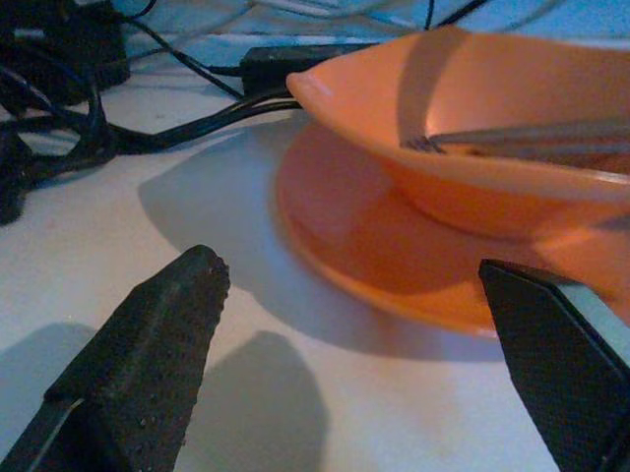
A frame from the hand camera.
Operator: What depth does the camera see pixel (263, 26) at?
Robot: 0.37 m
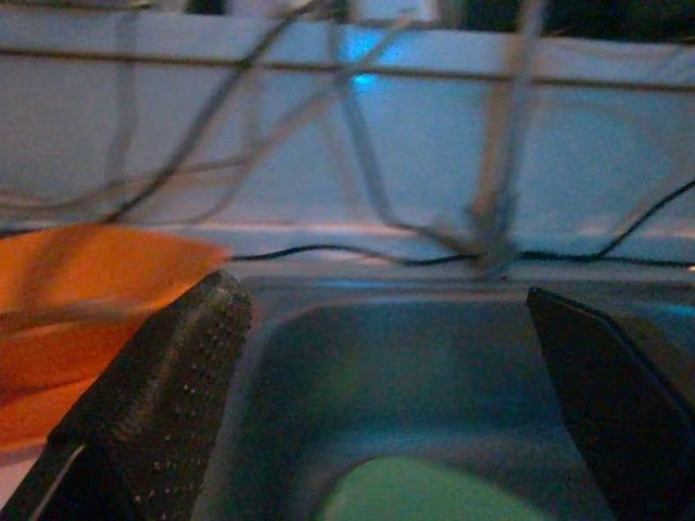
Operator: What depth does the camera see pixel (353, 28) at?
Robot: 0.39 m
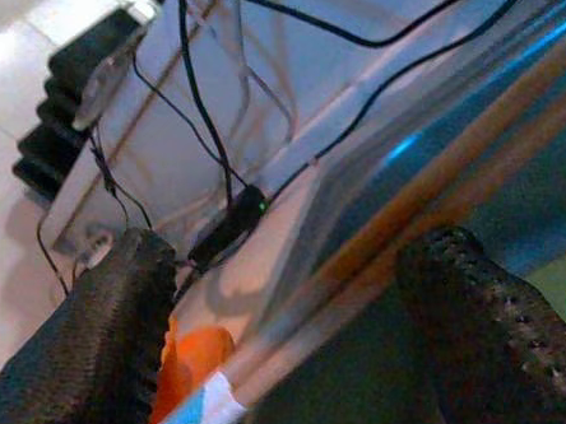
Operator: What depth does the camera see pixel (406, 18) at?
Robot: 0.45 m
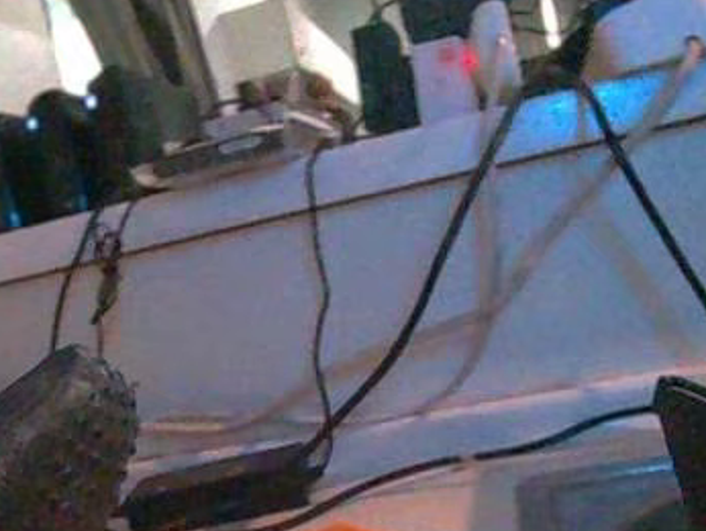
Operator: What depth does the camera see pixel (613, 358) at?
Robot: 0.57 m
